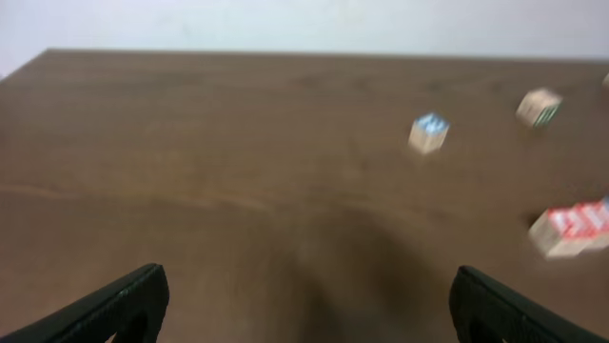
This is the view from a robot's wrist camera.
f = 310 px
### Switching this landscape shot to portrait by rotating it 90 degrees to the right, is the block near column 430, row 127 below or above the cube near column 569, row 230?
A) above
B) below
A) above

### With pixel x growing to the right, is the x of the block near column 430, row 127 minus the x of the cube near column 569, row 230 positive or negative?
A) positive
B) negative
B) negative

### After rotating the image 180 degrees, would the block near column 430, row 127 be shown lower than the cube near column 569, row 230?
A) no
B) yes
B) yes

